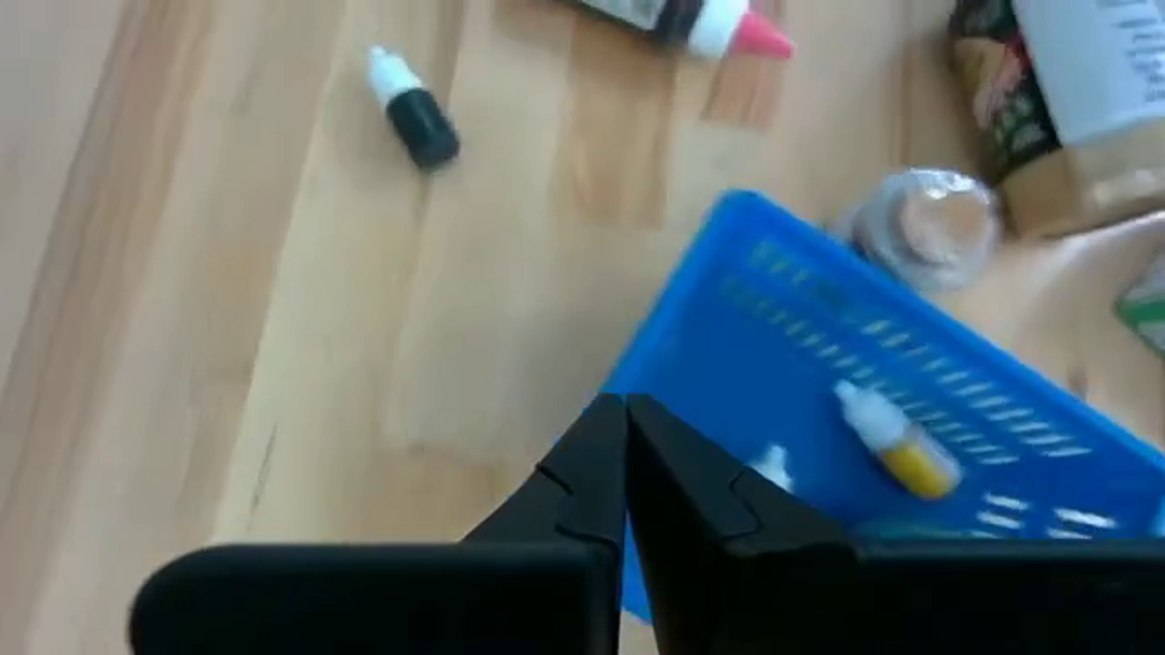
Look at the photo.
the small yellow-labelled bottle breadth:
1.7 cm
the small yellow-labelled bottle longest visible dimension:
5.1 cm
